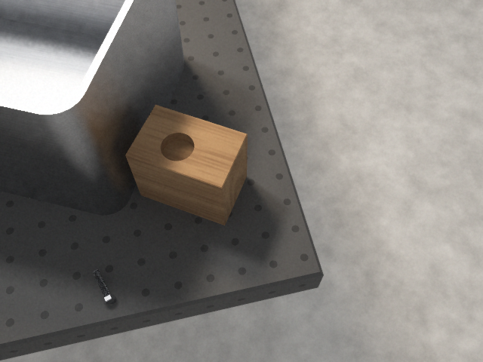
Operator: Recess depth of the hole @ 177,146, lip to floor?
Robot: 0.8 centimeters
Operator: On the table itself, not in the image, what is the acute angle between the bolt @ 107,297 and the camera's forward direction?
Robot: 30 deg
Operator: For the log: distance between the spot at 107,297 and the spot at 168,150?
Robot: 9.4 centimeters
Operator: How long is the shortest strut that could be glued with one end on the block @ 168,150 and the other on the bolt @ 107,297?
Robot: 5.6 centimeters
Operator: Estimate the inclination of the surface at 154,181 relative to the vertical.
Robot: 0 deg
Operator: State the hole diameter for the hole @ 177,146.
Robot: 2.0 centimeters
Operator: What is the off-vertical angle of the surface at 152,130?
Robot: 90 deg
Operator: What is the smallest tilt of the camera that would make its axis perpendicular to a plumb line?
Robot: 61 deg
